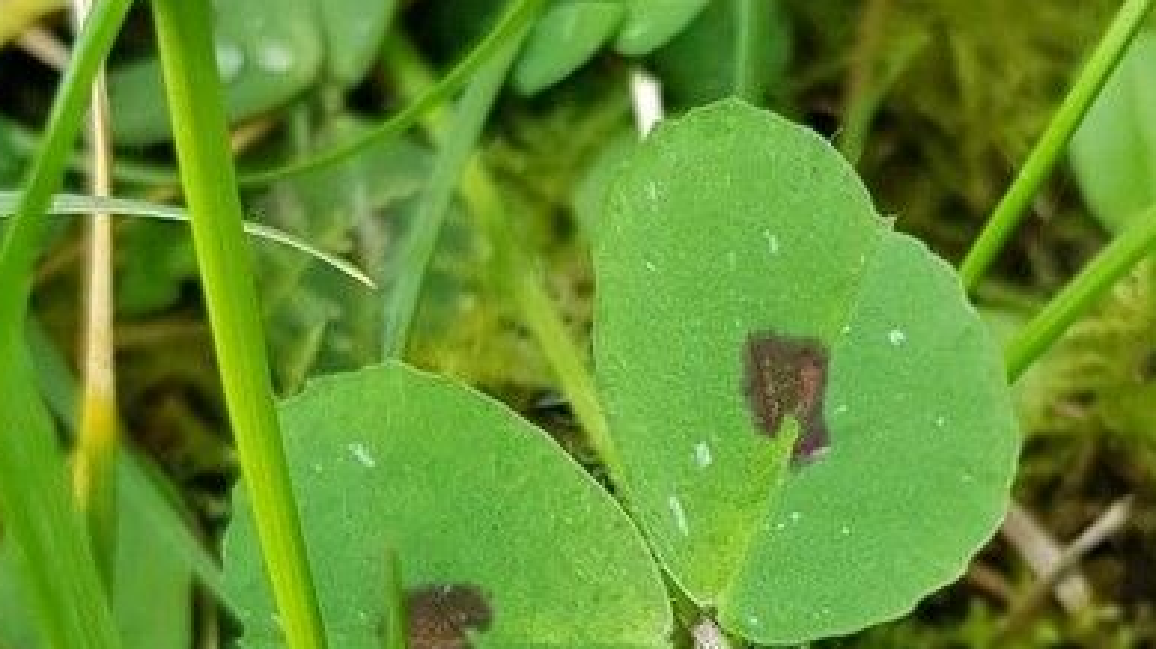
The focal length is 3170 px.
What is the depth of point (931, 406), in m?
0.122
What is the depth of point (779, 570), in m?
0.124
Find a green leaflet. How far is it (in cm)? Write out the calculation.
Position in the image: (791, 382)
Edge pixels: (683, 120), (892, 614)
Apparent size = √((892 - 683)² + (614 - 120)²) = 536 px
Physical size ≈ 2.1 cm
Distance = focal length · physical size / apparent size = 3170 · 2.1 / 536 = 12.4 cm
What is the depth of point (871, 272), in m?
0.123
